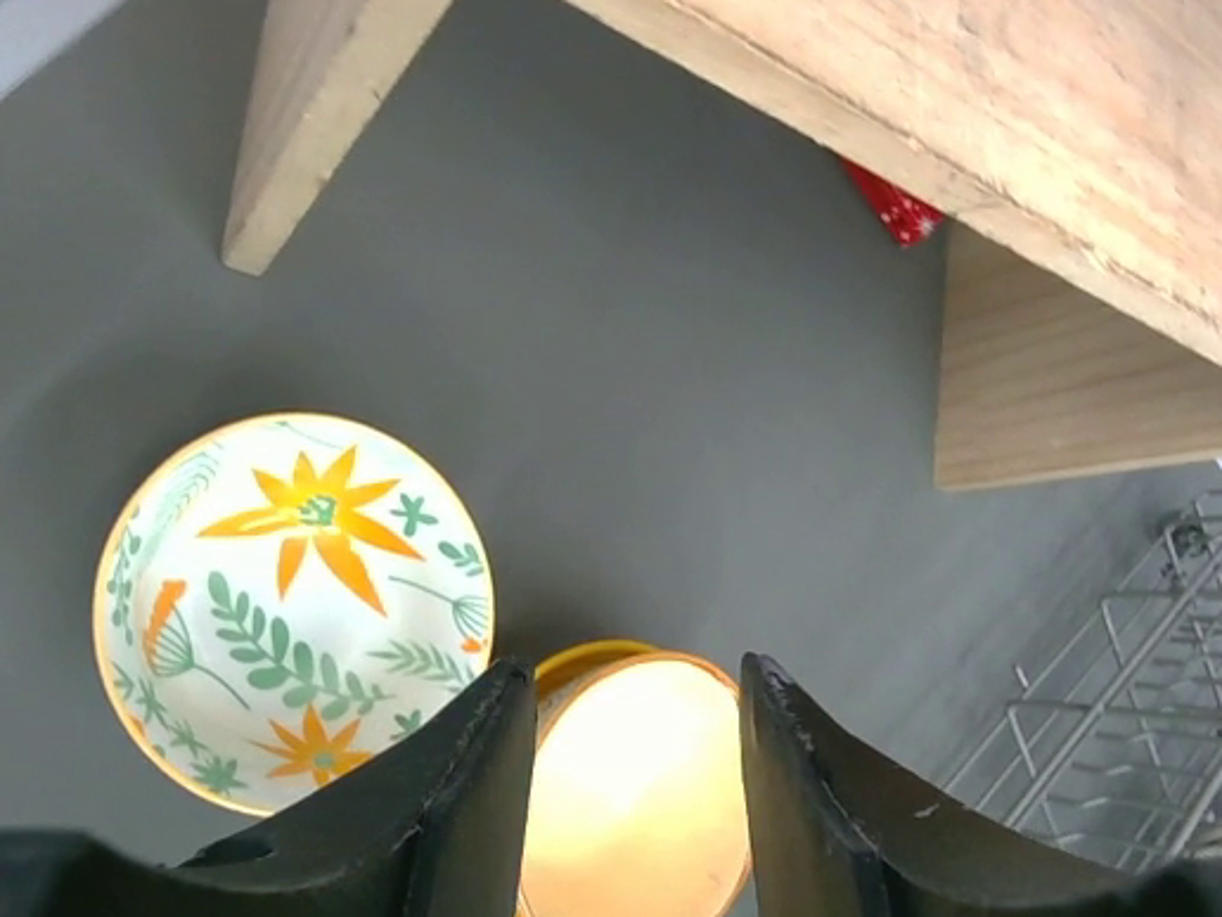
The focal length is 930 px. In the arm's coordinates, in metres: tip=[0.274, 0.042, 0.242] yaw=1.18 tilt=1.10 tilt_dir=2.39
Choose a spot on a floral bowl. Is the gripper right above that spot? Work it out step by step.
Floral bowl: at (297, 595)
Going straight down, the gripper lands at: (305, 669)
Error right in the image ≈ -0.005 m
Error up in the image ≈ 0.025 m
Image right, in the arm's axes = (cos(yaw), sin(yaw)) = (cos(1.18), sin(1.18)) = (0.381, 0.925)
Image up, in the arm's axes = (-sin(yaw), cos(yaw)) = (-0.925, 0.381)
Move = error right * image right + error up * image up = -0.005 * (0.381, 0.925) + 0.025 * (-0.925, 0.381) = (-0.025, 0.005) m
Goal = tip + move = (0.274, 0.042) + (-0.025, 0.005) = (0.249, 0.047) m
Distance to move = sqrt((-0.025)^2 + 0.005^2) = 0.025 m
Lined up (within 0.02 m)? 0.025 >= 0.02, so no
